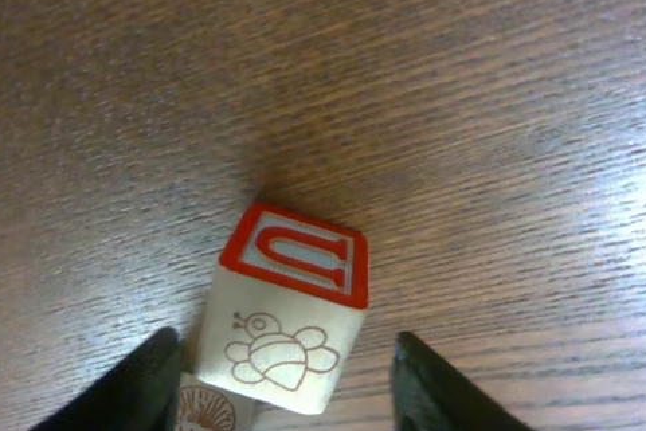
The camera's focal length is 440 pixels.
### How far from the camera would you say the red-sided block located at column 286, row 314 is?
Maybe 3.2 in.

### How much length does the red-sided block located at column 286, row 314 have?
My estimate is 1.6 in.

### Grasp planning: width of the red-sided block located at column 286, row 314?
1.2 in, roughly.

